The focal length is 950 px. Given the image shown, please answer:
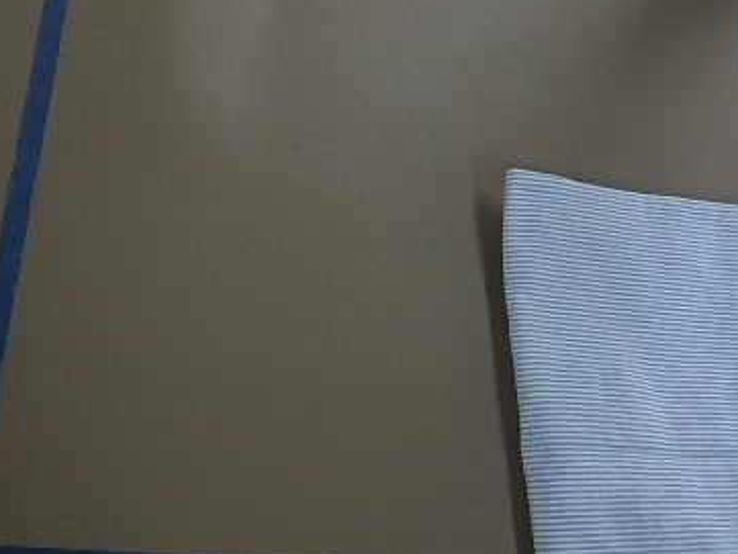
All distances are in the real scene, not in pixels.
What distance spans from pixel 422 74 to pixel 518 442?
18.7 centimetres

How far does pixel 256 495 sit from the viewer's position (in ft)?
1.289

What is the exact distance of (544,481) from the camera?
0.438 meters

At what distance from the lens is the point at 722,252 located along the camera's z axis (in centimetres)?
51.5

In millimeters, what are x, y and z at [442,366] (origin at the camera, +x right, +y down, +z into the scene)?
(34, 41, 440)

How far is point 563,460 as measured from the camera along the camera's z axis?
44.3 cm

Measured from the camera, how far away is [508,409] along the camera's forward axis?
1.467 feet

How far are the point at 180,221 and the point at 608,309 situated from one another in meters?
0.214

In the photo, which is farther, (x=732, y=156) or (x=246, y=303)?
(x=732, y=156)

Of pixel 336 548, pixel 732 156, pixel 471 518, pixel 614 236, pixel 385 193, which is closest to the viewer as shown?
pixel 336 548

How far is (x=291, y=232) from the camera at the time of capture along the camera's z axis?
430 mm

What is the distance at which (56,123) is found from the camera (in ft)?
1.322

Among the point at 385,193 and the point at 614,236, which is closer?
the point at 385,193

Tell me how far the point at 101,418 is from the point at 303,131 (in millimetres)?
160

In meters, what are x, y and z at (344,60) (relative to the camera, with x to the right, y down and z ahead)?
(-0.012, -0.108, 0.466)

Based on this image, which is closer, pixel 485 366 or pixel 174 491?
pixel 174 491

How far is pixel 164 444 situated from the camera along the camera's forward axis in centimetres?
38.4

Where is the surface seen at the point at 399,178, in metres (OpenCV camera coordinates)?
(0.015, -0.048, 0.459)

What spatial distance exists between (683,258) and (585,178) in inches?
2.61

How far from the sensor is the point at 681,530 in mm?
457

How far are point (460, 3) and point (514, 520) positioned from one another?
0.265 m

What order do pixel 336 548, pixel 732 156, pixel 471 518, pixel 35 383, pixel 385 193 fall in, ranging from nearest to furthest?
pixel 35 383 < pixel 336 548 < pixel 471 518 < pixel 385 193 < pixel 732 156

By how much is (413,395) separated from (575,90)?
0.199 metres
